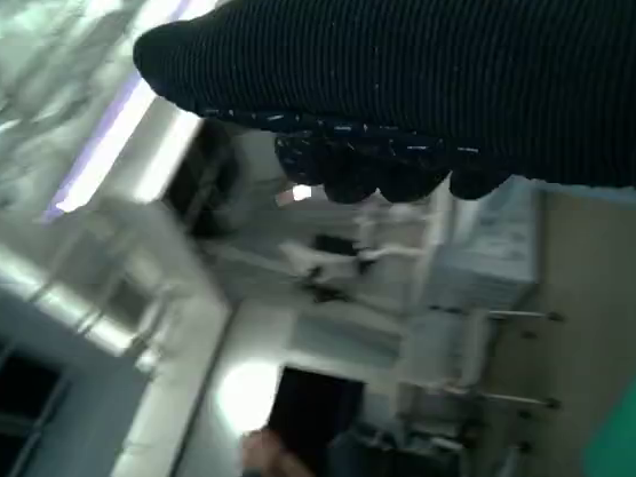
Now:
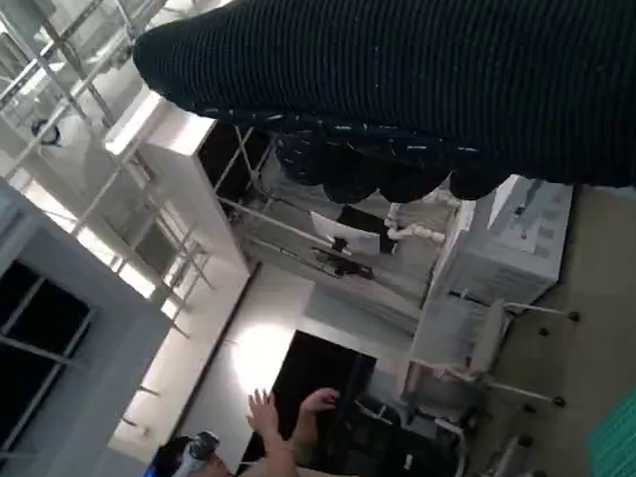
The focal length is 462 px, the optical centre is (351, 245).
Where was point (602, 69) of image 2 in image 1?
on the gripper
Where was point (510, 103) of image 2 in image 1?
on the gripper
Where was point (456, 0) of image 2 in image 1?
on the gripper
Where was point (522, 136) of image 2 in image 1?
on the gripper
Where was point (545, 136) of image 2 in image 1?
on the gripper
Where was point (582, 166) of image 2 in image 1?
on the gripper
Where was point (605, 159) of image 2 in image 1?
on the gripper
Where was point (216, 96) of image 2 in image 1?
on the gripper
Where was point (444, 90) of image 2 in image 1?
on the gripper
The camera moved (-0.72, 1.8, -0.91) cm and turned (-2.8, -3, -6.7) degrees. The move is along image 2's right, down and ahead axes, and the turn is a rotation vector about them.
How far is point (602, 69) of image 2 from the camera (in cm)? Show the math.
In image 1: it moves with the camera, so can't triangulate
Depth by eye ≈ 6.0 cm
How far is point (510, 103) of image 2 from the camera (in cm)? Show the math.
In image 1: it moves with the camera, so can't triangulate
Depth by eye ≈ 6.6 cm
